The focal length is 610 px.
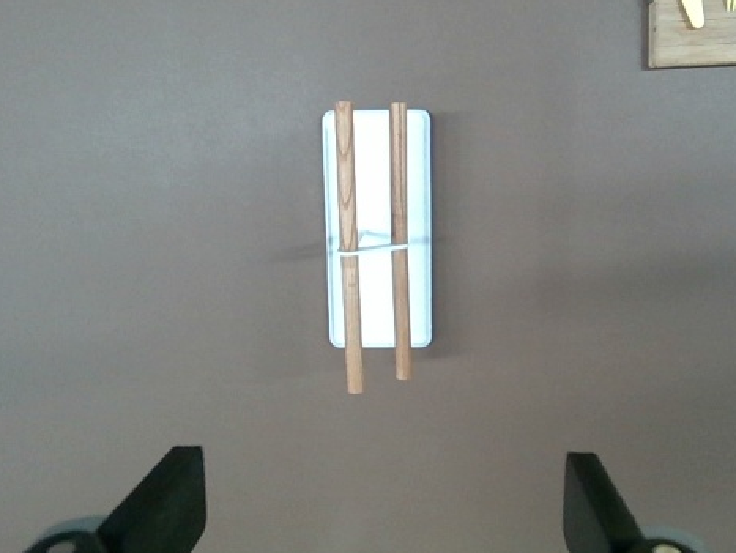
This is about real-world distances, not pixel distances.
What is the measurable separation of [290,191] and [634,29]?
0.373 meters

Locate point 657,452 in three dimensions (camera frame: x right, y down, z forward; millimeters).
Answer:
(316, 193, 644)

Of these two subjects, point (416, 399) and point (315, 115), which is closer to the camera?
point (315, 115)

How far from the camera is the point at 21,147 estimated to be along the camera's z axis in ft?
2.099

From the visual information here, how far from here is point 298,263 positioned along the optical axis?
0.638 meters

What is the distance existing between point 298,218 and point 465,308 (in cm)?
19.5

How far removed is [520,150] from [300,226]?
235 mm

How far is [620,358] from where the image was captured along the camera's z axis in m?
0.627

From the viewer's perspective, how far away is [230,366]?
0.668 metres

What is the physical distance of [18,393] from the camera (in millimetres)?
694

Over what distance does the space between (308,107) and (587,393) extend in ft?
1.359

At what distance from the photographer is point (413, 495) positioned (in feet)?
2.229

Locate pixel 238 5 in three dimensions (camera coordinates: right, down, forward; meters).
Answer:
(-0.124, -0.262, 0.592)

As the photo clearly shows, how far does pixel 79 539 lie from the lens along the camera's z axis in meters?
0.119

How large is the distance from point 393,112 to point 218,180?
21.5 centimetres

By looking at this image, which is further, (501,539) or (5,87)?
(501,539)

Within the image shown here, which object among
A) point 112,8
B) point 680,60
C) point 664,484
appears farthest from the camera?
point 664,484

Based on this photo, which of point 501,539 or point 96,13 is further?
point 501,539

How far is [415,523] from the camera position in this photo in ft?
2.250

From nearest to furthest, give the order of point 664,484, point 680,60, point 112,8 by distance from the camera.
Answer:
point 680,60
point 112,8
point 664,484

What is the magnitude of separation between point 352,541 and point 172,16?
58.3cm

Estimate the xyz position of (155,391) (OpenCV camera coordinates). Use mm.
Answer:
(-226, 123, 681)

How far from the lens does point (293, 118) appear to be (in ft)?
1.999
